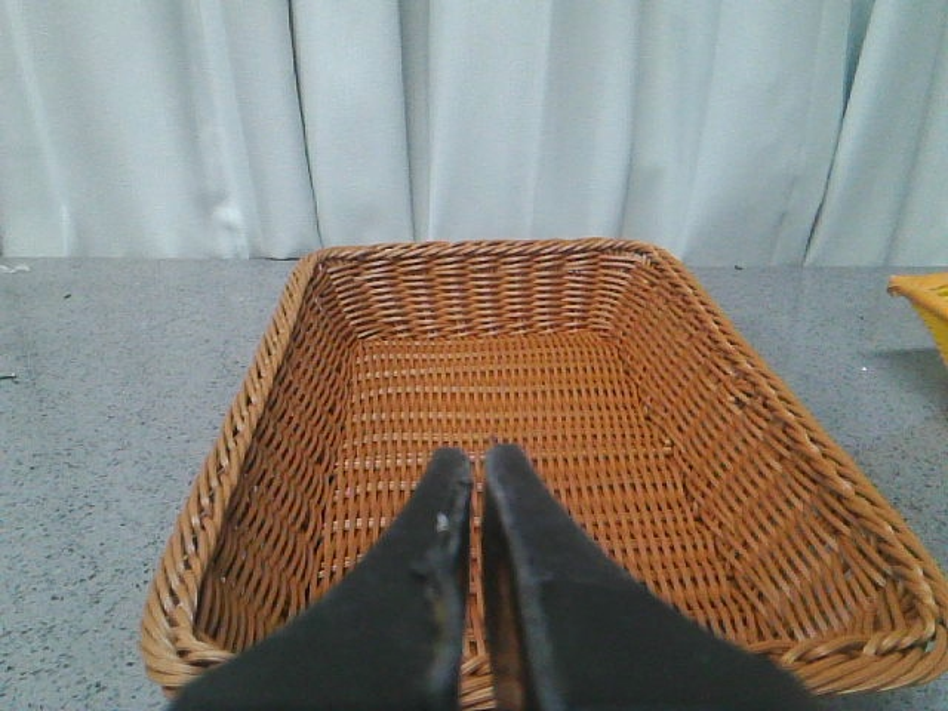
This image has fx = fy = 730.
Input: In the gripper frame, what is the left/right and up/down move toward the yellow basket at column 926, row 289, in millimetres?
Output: Right by 275 mm / down by 62 mm.
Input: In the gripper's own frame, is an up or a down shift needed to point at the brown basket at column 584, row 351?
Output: Down.
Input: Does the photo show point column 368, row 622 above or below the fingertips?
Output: Below.
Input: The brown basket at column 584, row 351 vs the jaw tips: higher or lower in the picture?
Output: Higher.
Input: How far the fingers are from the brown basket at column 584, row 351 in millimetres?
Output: 360 mm.
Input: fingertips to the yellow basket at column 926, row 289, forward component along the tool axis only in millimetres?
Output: 320 mm.
